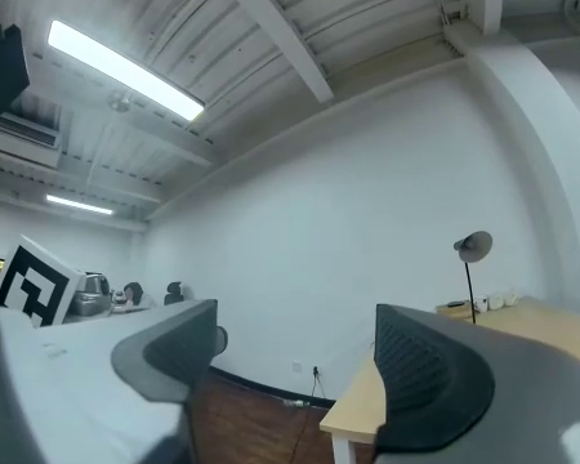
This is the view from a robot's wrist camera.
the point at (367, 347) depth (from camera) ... 1.28 meters
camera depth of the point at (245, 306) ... 1.99 meters
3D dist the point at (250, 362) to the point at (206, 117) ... 2.79 meters
